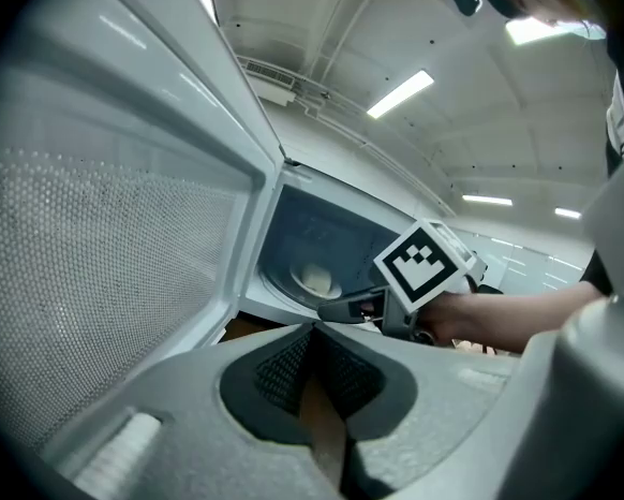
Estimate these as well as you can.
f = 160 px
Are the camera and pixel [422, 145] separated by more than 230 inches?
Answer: nope
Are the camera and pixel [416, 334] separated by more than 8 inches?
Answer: nope
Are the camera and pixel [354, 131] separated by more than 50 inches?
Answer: yep
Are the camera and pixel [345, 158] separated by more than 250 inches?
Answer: nope
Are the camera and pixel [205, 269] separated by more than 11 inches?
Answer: nope
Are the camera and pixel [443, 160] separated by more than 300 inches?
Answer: nope
